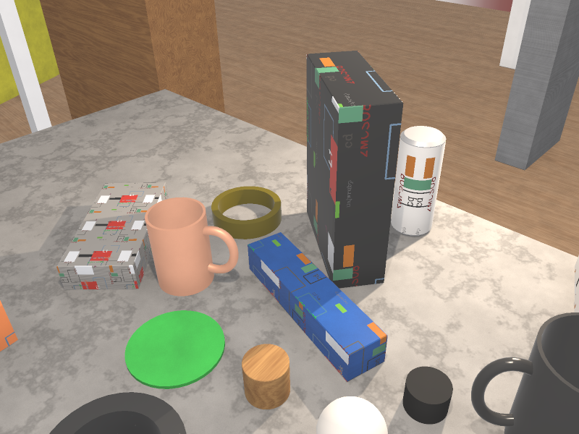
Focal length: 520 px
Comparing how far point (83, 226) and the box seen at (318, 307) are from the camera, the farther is point (83, 226).
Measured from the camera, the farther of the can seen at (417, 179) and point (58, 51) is point (58, 51).
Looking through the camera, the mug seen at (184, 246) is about 21.9 in away.
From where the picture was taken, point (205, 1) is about 76.1 in away.
